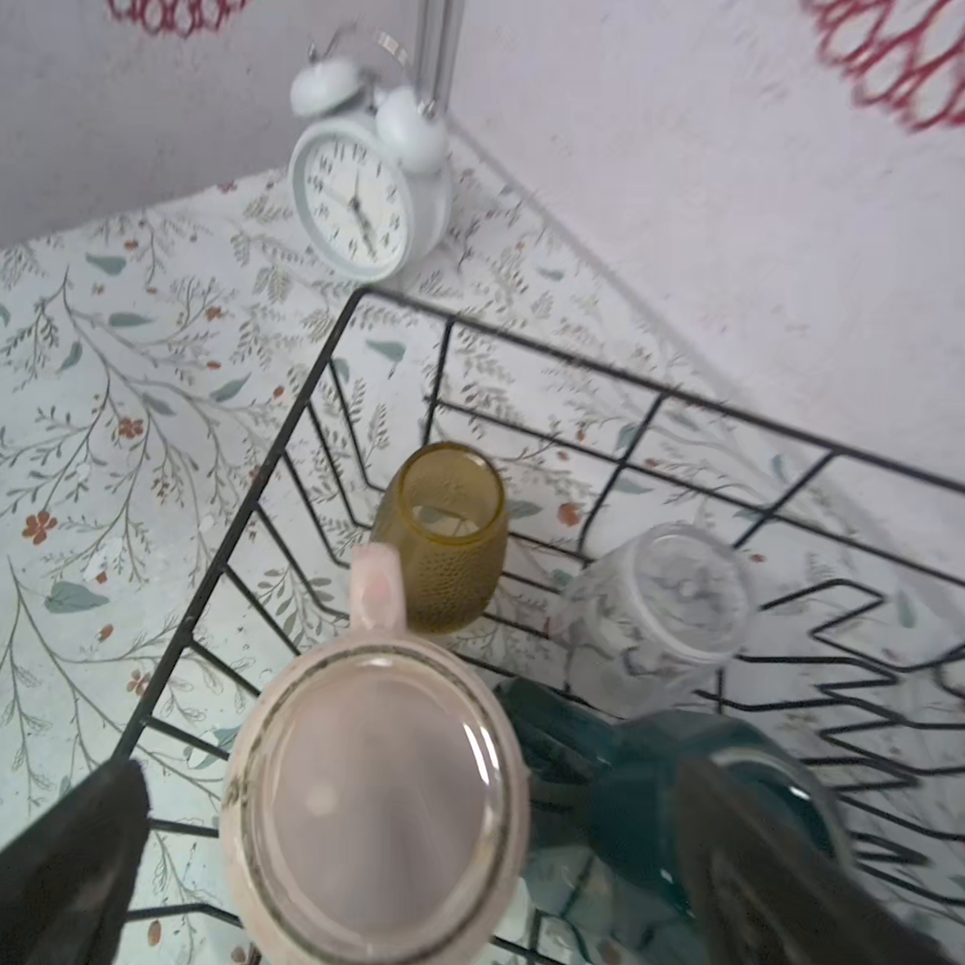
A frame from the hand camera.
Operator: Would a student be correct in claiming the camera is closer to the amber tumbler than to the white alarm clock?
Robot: yes
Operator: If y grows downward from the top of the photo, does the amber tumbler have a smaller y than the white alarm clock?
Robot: no
